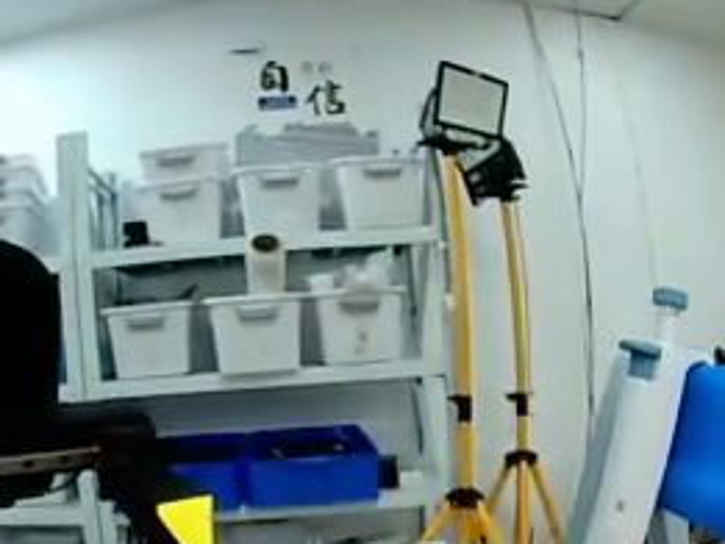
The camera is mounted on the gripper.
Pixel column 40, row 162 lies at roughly 2.25 meters from the camera.
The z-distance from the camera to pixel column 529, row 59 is 2.66 meters.
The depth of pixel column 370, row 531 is 2.11 meters.
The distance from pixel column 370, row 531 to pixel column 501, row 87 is 1.67 meters.
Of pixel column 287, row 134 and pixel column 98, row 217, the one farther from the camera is pixel column 287, row 134.
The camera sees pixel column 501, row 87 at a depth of 1.82 meters.
